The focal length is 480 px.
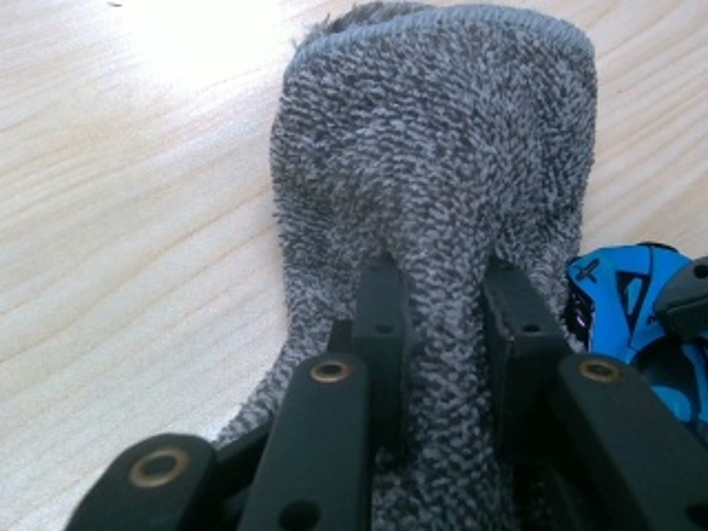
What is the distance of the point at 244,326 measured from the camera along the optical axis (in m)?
0.128

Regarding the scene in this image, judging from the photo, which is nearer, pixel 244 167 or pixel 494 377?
pixel 494 377

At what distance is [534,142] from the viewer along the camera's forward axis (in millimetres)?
95

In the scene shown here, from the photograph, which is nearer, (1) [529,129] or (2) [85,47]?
(1) [529,129]

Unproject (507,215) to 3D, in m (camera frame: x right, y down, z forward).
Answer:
(0.030, -0.010, 0.092)

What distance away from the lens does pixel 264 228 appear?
0.141 m

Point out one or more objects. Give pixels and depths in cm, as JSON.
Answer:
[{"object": "grey terry cloth", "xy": [432, 144], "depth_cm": 8.7}]

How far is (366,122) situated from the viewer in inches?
3.61

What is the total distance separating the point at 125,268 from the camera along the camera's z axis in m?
0.133

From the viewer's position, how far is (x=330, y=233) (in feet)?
0.327

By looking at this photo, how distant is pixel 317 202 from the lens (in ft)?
0.326

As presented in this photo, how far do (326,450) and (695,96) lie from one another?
0.692ft

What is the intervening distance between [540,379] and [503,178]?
0.131 feet

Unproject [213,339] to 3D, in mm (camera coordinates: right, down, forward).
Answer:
(-36, 19, 126)

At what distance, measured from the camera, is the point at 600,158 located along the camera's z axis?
0.164 m

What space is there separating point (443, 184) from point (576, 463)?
0.049 metres

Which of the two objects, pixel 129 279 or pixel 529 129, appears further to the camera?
pixel 129 279

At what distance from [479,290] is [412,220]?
1.7 centimetres
